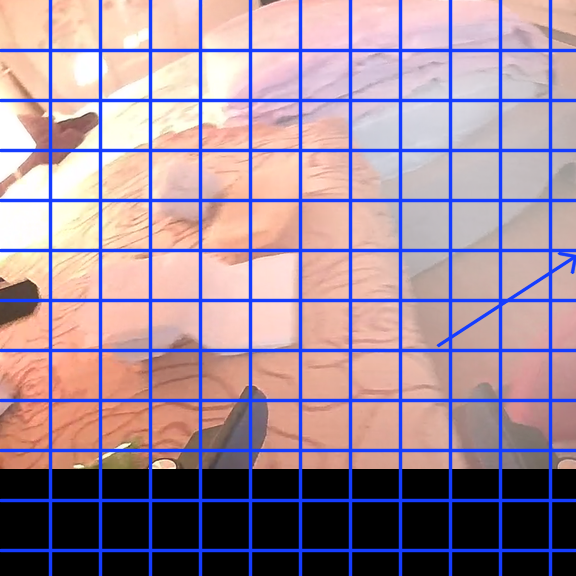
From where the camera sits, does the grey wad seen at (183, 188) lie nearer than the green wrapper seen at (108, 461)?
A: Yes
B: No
B: No
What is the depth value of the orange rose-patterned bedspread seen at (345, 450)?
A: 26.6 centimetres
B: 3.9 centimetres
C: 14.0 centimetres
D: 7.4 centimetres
C: 14.0 centimetres
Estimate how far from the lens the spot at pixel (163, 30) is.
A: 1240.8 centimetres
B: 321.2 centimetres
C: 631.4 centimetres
B: 321.2 centimetres
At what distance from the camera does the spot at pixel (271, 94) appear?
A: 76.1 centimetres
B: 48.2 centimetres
A: 76.1 centimetres
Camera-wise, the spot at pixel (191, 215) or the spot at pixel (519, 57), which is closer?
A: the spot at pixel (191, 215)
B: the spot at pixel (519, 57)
A: the spot at pixel (191, 215)
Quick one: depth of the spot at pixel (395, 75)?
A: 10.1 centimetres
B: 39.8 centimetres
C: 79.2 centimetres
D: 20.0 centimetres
C: 79.2 centimetres
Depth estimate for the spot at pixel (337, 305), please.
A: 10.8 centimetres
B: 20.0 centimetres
B: 20.0 centimetres
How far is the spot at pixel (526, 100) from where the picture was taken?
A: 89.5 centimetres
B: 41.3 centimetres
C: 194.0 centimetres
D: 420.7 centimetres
A: 89.5 centimetres
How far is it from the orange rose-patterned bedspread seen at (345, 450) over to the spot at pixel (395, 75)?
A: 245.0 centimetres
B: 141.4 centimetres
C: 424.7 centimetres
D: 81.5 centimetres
D: 81.5 centimetres
